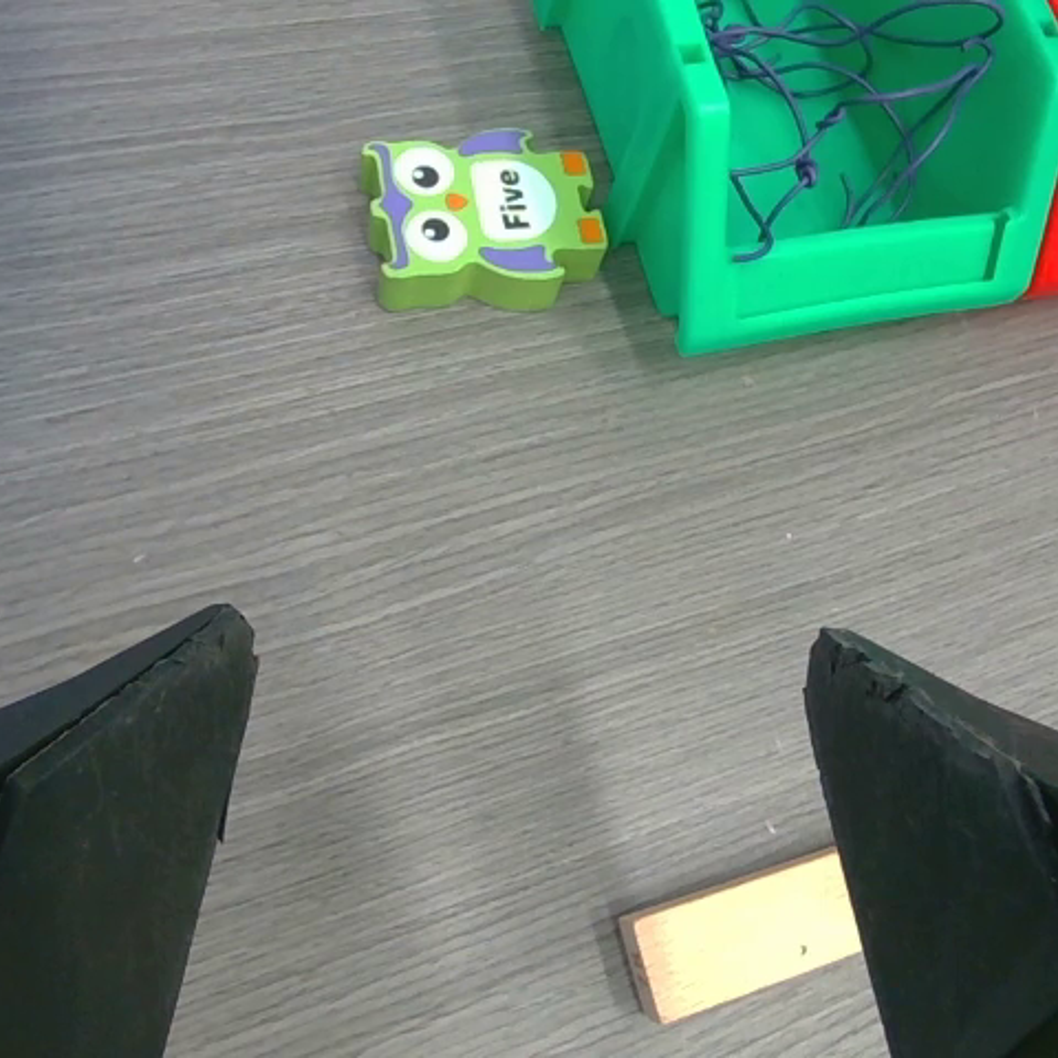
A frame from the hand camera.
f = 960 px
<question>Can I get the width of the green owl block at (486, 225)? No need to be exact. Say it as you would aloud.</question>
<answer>Seven centimetres.</answer>
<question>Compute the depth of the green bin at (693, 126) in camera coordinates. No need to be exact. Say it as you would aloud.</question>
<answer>Twenty-four centimetres.</answer>
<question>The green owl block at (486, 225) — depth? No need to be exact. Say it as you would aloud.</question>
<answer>Twenty-eight centimetres.</answer>
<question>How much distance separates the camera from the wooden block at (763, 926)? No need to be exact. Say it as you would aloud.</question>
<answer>Twenty-three centimetres.</answer>
